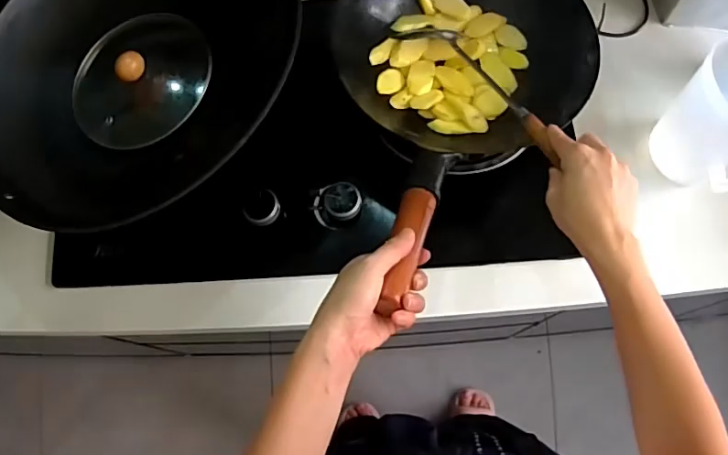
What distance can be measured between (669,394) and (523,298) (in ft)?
1.06

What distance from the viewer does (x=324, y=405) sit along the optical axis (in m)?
0.45

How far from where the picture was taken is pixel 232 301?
72.7 cm

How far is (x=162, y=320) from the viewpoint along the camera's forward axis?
0.72 meters

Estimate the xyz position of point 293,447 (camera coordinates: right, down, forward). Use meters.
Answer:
(-0.057, 0.177, 0.428)

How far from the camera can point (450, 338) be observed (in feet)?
4.59

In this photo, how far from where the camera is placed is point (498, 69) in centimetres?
69.3

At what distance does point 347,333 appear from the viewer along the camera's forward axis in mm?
453

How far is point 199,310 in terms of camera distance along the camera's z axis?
0.73 meters

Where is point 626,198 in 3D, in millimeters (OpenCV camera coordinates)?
(222, -26, 440)

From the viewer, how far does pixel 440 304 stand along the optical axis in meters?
0.69

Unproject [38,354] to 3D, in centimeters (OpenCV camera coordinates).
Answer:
(-92.3, 35.3, 137.4)

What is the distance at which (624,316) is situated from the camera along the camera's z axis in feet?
1.34
